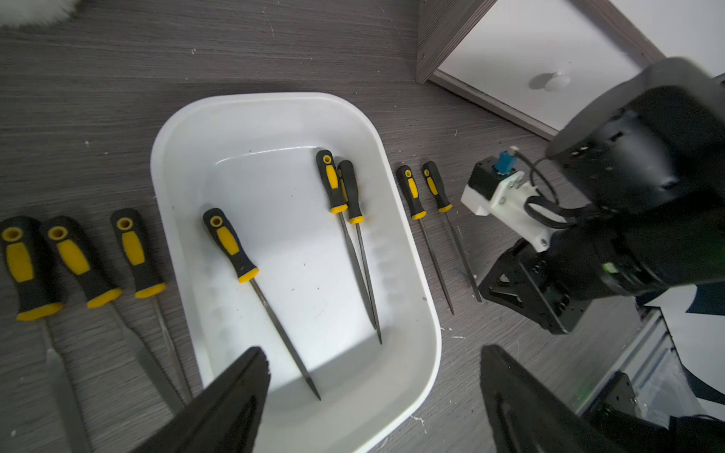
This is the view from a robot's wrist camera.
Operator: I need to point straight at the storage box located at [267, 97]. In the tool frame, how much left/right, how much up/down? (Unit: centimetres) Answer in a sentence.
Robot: Move the gripper 7.6 centimetres to the left and 7.8 centimetres up.
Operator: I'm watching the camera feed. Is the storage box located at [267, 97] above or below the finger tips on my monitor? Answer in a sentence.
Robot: The storage box located at [267, 97] appears above the finger tips in the picture.
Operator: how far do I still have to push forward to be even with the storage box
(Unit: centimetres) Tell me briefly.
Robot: 14.5 centimetres forward.
